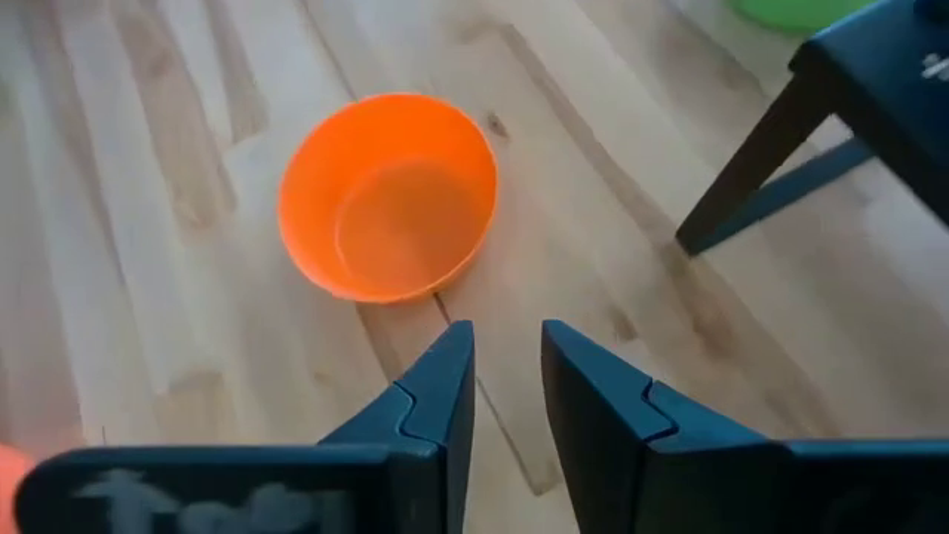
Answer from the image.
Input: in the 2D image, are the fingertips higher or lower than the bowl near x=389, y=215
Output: Lower.
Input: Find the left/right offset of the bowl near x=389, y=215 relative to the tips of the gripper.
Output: 6.2 centimeters left.
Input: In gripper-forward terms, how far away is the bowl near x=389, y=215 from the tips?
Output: ~19.2 centimeters.
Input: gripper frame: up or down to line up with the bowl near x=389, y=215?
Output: Down.
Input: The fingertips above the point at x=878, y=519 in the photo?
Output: Yes.
